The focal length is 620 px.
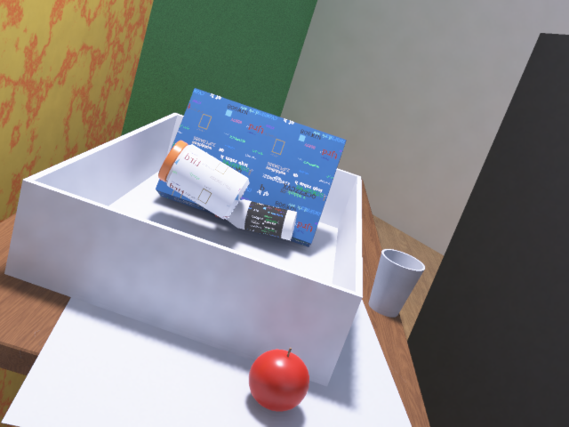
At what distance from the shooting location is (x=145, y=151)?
44.02 inches

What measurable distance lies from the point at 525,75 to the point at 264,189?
96.3 centimetres

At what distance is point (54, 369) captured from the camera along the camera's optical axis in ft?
1.971

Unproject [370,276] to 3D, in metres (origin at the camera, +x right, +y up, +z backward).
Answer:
(0.151, -0.111, -1.100)

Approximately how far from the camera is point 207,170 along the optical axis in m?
0.964

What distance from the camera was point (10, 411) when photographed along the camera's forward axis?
0.532m

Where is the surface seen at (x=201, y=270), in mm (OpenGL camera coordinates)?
(-94, -65, -701)

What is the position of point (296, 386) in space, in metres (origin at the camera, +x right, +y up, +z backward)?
(0.012, -0.174, -0.625)

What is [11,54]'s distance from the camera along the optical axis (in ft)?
3.219

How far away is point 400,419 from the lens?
0.708 m

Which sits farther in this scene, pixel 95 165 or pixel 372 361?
pixel 95 165

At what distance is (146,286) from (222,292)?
8.9 centimetres

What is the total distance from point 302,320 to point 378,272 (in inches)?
11.25

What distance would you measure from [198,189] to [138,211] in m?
0.134

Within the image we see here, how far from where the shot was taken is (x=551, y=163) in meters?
1.351

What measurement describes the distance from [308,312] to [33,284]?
1.065ft

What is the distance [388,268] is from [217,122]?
40.4cm

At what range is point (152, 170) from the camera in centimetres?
121.3

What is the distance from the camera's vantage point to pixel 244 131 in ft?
3.615
